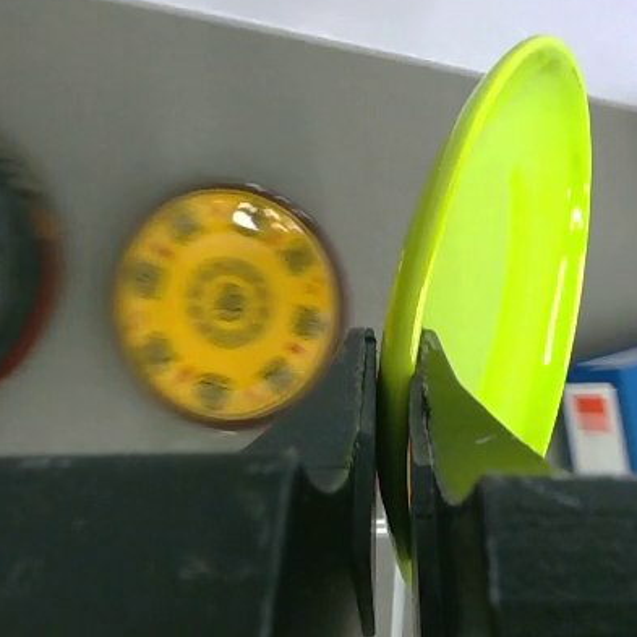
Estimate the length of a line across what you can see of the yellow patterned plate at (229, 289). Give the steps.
Actual span: about 14.2 cm
Opposite edges: (147, 384), (309, 222)
Span in pixels = sqrt((309 - 147)^2 + (384 - 222)^2) = 229 px
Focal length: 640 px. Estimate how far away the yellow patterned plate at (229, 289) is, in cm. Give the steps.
Distance = focal length * actual span / span in pixels = 640 * 14.2 / 229 = 39.7 cm
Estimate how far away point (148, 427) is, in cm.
34.9
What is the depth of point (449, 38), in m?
0.500
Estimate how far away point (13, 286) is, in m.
0.307
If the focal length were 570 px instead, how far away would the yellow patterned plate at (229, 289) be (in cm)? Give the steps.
Distance = focal length * actual span / span in pixels = 570 * 14.2 / 229 = 35.3 cm
